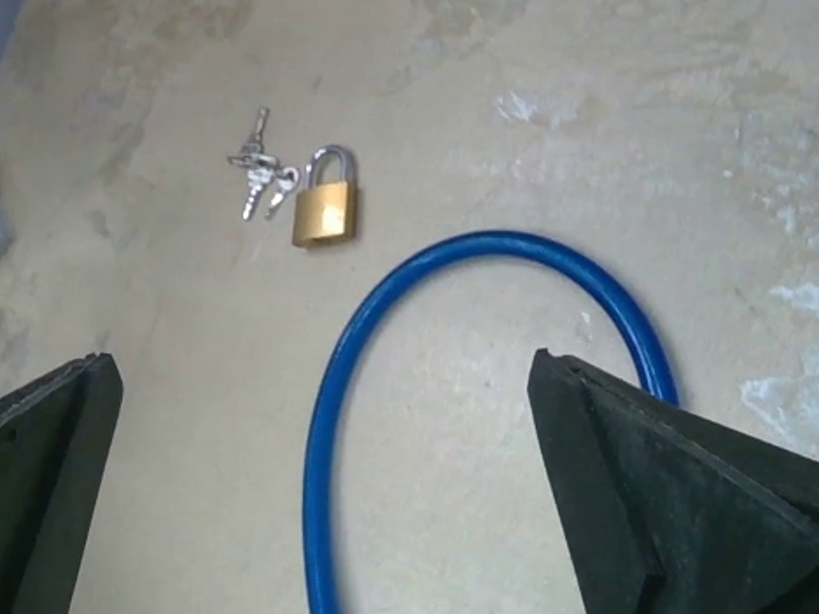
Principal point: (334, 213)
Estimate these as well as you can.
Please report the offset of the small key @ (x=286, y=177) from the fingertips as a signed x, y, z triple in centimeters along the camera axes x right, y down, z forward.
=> -2.7, -4.7, 30.6
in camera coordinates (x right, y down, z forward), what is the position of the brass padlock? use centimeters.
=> -0.3, -0.6, 41.4
